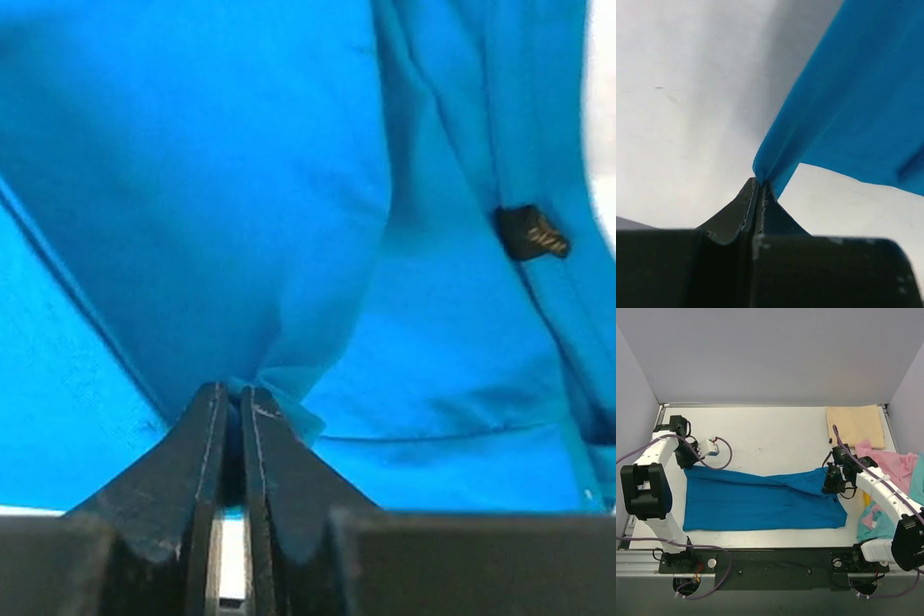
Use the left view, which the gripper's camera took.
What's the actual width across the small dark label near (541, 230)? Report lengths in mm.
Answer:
15 millimetres
